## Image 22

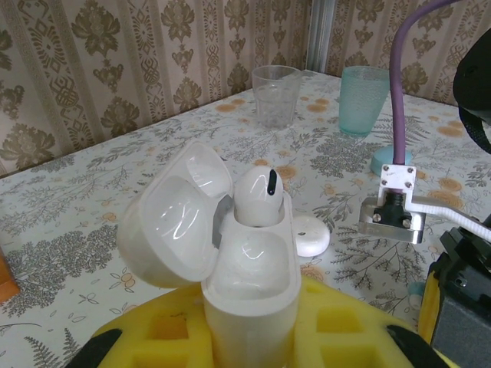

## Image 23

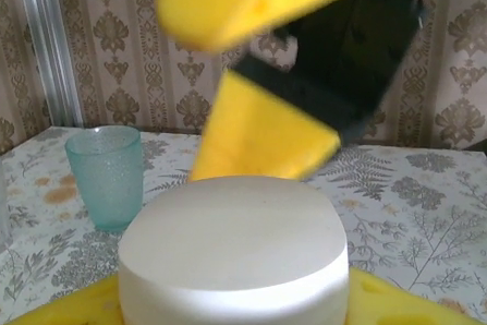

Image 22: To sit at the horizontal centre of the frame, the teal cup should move left.
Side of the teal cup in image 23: left.
